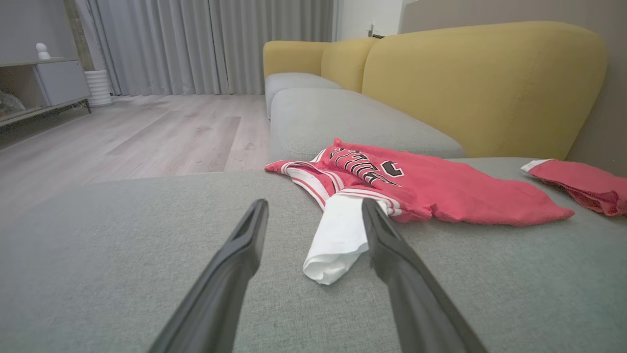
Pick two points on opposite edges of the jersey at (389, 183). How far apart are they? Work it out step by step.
True size ≈ 42.7 cm
Opposite edges: (270, 164), (573, 213)
Apparent size = √((573 - 270)² + (213 - 164)²) = 307 px
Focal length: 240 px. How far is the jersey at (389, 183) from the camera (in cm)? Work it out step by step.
Distance = focal length · true size / apparent size = 240 · 42.7 / 307 = 33.4 cm
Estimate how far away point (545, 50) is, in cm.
56.3
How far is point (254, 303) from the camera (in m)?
0.188
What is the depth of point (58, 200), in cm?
32.6
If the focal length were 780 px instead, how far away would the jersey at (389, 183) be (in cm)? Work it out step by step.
Distance = focal length · true size / apparent size = 780 · 42.7 / 307 = 108.5 cm
